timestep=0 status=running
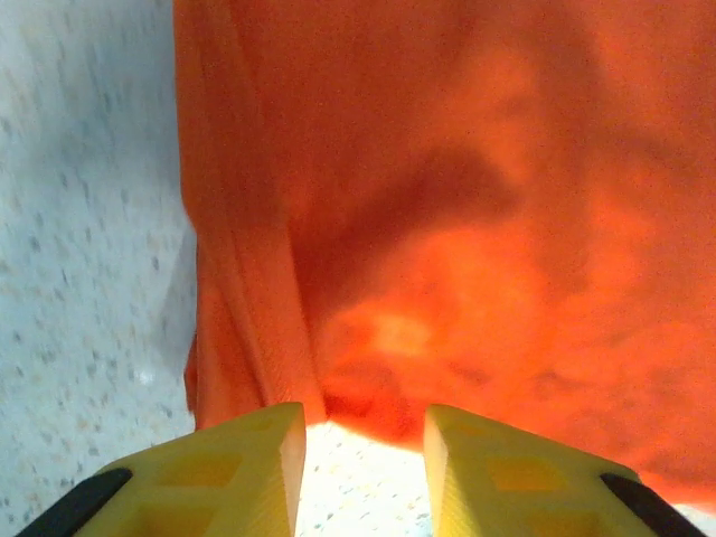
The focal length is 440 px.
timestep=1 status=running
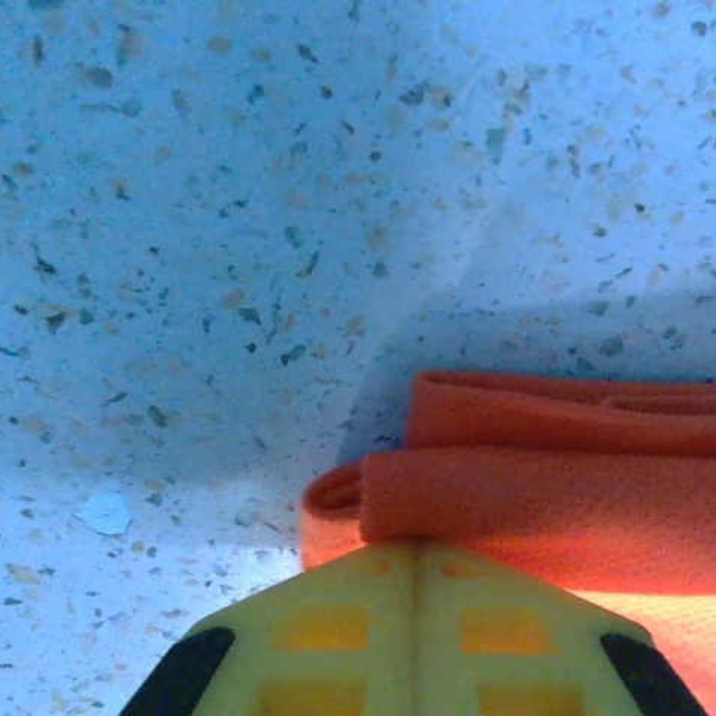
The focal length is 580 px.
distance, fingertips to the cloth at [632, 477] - 0.04 m
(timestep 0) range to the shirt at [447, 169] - 0.17 m
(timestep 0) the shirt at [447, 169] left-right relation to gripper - right
